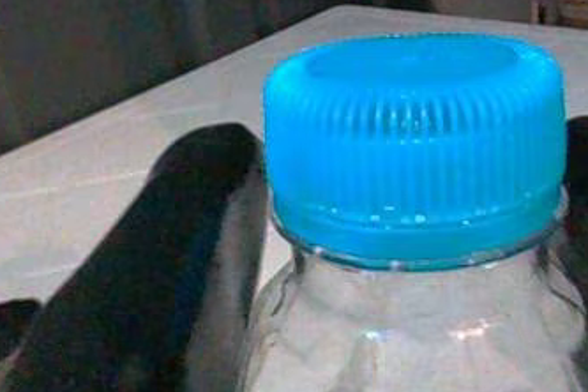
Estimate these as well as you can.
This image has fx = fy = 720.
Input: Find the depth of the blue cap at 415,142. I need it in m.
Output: ~0.067m.
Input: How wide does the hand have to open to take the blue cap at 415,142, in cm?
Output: ~3.3cm.
